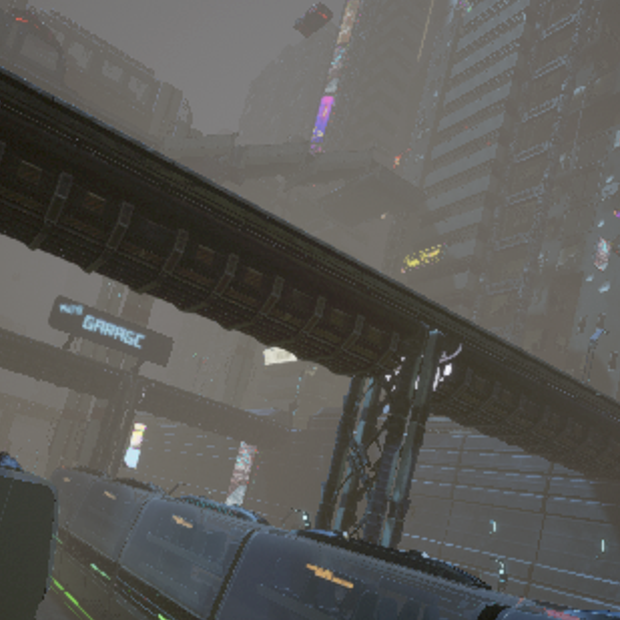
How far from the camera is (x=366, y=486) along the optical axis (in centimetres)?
1878

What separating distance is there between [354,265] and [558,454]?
12.4m

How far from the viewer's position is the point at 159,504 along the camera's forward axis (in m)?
23.1

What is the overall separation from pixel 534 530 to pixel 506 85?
146 feet

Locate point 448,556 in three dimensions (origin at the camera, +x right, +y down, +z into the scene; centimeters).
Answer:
(736, 1306, 3195)

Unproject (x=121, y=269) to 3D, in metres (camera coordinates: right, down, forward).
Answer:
(-4.51, -0.83, 16.05)

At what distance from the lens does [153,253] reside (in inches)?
613

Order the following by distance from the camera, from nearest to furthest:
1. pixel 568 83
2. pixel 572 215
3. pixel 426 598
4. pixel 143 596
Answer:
pixel 426 598, pixel 143 596, pixel 572 215, pixel 568 83

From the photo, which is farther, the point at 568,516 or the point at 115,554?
the point at 568,516

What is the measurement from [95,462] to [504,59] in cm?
4997

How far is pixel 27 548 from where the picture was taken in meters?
14.3

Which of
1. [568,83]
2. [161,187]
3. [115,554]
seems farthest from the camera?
[568,83]

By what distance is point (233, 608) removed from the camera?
604 inches

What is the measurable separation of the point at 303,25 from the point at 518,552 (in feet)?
171

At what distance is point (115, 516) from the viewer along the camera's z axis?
25825mm

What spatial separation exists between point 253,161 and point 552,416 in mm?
41088

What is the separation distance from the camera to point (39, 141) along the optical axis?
1414 cm

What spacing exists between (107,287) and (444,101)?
126 ft

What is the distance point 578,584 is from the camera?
1004 inches

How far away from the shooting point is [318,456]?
4588 centimetres

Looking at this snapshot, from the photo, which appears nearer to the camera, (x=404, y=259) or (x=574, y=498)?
(x=574, y=498)

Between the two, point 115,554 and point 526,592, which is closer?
point 115,554

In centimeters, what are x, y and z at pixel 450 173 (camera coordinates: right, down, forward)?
(1322, -1210, 6322)
